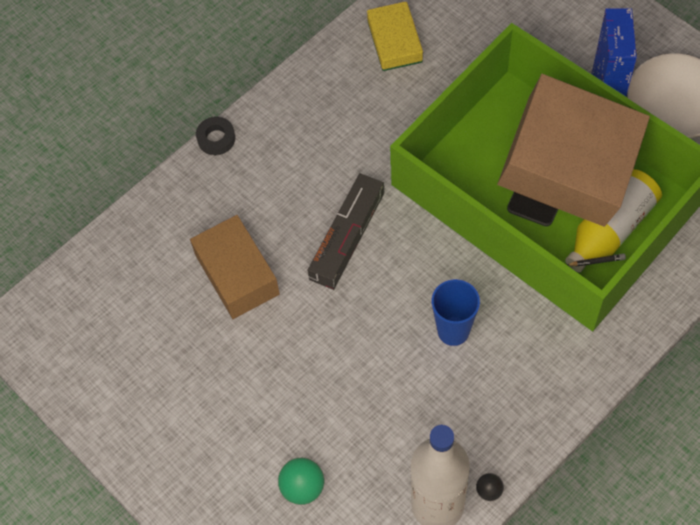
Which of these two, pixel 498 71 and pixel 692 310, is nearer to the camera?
pixel 692 310

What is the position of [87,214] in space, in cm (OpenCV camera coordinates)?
(-56.6, -10.3, 277.9)

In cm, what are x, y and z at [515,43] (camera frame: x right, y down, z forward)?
(26.7, -35.3, 207.5)

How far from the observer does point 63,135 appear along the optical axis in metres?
2.873

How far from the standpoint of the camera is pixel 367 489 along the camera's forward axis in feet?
6.077

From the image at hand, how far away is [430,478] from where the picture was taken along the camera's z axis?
1.641m

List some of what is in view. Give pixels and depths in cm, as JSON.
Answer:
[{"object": "box", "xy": [234, 267], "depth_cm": 195.4}, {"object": "sponge", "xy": [395, 36], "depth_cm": 216.3}]

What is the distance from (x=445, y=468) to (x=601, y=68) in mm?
744

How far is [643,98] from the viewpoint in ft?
6.939

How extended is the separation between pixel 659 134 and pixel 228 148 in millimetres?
687

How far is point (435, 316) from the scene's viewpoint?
1.867 meters

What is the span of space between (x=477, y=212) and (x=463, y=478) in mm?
443

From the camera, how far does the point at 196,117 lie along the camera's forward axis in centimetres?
287.8

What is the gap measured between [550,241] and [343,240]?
0.325 metres

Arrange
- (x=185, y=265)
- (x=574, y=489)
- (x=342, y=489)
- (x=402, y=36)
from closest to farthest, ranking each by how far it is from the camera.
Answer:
1. (x=342, y=489)
2. (x=185, y=265)
3. (x=402, y=36)
4. (x=574, y=489)

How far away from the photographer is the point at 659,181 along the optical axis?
80.76 inches

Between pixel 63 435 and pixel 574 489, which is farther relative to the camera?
pixel 574 489

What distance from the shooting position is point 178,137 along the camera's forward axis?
9.371ft
